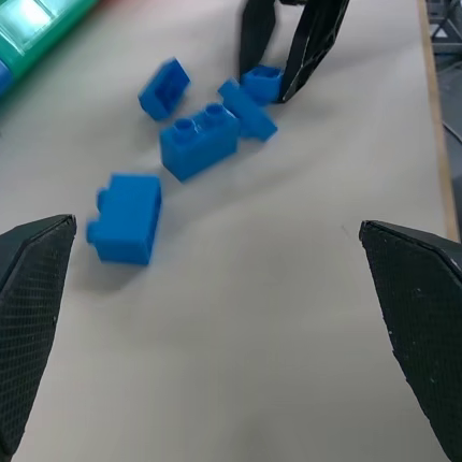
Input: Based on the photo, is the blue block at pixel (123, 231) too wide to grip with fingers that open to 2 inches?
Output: No
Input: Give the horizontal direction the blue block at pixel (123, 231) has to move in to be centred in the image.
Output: right
